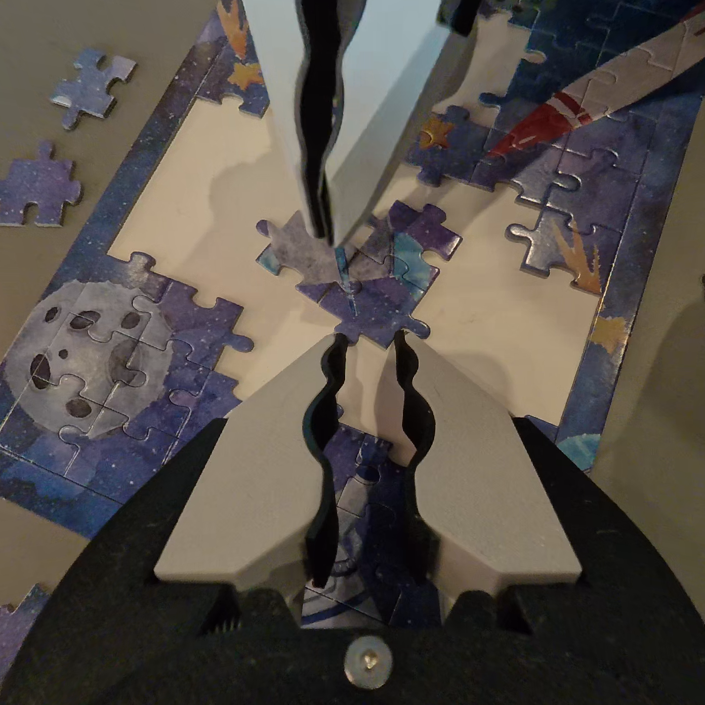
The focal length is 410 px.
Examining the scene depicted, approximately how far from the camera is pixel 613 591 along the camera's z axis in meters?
0.056

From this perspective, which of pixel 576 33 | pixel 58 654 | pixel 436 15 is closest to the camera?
pixel 58 654

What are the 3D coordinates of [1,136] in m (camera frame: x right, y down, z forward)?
(-0.151, -0.092, 0.196)

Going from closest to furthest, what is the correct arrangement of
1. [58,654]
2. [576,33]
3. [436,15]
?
[58,654], [436,15], [576,33]

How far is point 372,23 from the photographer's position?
99mm

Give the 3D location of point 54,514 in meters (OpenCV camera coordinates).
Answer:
(-0.104, 0.058, 0.146)

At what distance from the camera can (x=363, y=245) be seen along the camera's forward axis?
166 mm

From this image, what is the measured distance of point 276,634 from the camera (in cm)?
5.1

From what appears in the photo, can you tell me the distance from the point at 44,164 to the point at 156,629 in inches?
8.06

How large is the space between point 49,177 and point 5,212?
0.023m

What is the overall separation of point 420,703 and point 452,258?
14.4cm

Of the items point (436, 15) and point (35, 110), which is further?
point (35, 110)

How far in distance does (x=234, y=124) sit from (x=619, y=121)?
163 millimetres

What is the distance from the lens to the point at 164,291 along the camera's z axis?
0.167 m

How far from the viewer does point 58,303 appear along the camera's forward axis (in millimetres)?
170

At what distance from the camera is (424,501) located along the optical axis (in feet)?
0.240

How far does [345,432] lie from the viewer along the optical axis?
0.144 meters

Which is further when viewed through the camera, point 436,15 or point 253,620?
point 436,15

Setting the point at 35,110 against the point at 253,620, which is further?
the point at 35,110

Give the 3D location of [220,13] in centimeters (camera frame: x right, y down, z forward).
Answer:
(-5.9, -15.4, 20.6)

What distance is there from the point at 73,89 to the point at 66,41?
1.19 inches

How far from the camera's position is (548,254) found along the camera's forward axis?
15.7cm

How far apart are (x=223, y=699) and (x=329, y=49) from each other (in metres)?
0.140
